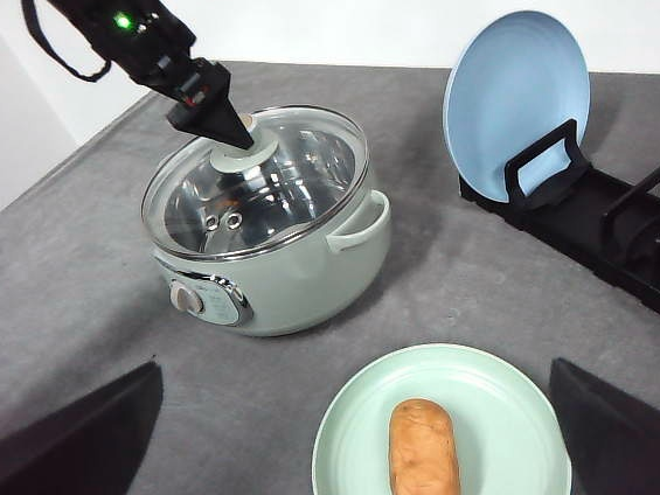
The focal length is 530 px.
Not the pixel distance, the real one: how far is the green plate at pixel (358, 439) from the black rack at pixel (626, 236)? The real-world distance between the green plate at pixel (358, 439) and the black rack at pixel (626, 236) is approximately 331 millimeters.
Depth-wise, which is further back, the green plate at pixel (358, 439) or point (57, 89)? Between the green plate at pixel (358, 439) and point (57, 89), the greater distance from the camera belongs to point (57, 89).
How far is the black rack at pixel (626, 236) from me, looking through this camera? The distance between the lens and the black rack at pixel (626, 236) is 518 millimeters.
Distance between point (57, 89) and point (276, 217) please The straight-line distance between point (57, 89) and point (276, 217) is 1206 millimeters.
